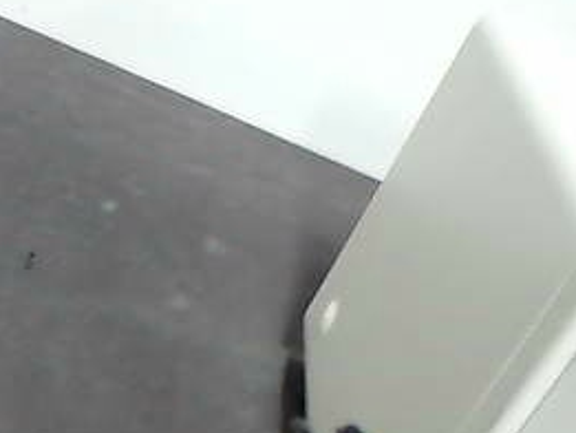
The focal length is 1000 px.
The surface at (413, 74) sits 0.717 meters from the camera.
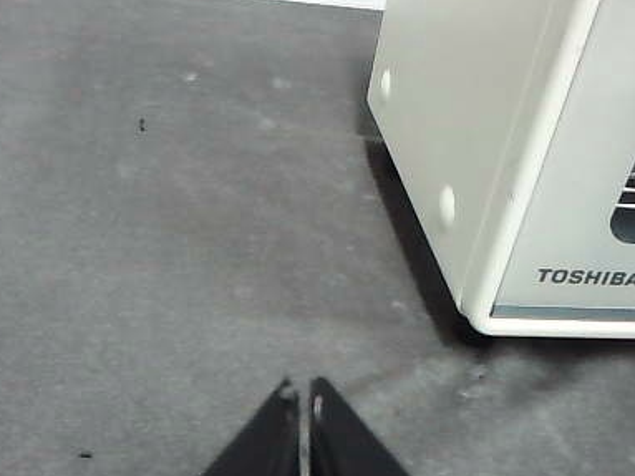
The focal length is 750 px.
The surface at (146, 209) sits 0.374 meters from the camera.
